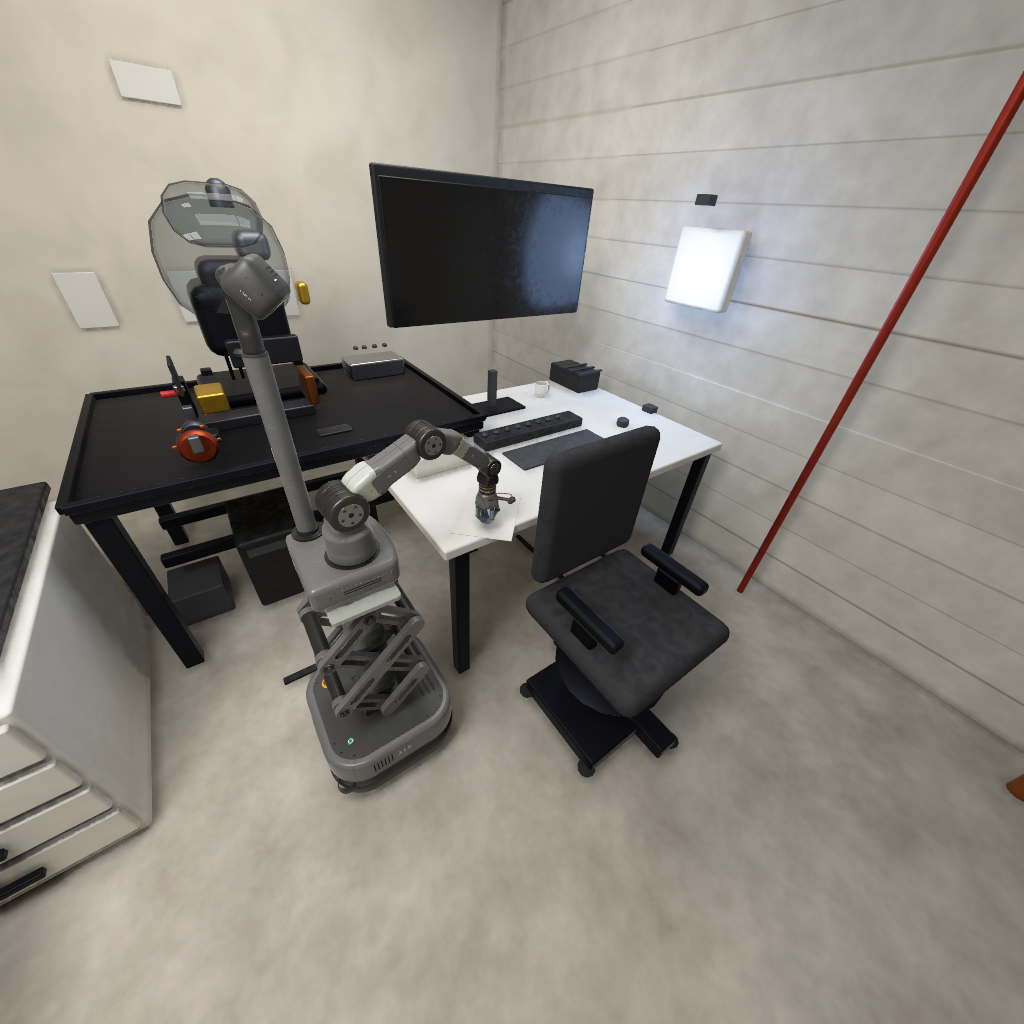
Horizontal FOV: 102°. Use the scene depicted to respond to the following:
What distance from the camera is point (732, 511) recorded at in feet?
8.078

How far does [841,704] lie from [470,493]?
1.919 m

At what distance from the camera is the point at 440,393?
2274mm

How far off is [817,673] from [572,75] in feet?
11.811

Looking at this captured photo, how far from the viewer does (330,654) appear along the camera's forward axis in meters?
1.119

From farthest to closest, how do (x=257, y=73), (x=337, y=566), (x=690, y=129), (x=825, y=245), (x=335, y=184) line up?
(x=335, y=184) → (x=257, y=73) → (x=690, y=129) → (x=825, y=245) → (x=337, y=566)

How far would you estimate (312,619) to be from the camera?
1240 mm

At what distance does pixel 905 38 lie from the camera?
141.1 centimetres

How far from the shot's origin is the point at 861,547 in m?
1.975

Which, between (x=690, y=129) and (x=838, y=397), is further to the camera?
(x=690, y=129)

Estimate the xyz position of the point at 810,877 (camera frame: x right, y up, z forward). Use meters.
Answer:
(0.983, -1.204, 1.349)

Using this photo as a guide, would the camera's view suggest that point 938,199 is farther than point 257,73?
No

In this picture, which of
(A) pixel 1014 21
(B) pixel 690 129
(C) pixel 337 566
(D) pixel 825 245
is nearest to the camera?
(C) pixel 337 566

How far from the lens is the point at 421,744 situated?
1461mm

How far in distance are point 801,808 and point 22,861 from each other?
8.036ft

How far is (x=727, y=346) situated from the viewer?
2.198 m

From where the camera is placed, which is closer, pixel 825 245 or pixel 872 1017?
pixel 872 1017

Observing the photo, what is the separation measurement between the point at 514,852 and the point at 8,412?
352.1cm

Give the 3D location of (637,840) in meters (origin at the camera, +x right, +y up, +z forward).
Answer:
(0.430, -1.125, 1.402)

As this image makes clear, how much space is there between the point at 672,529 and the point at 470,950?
206.7cm

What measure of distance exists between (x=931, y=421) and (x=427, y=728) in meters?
2.287

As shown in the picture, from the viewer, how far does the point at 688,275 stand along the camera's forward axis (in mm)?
2124

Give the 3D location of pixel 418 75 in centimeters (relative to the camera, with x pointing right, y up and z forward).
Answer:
(-60.4, 281.8, 264.4)
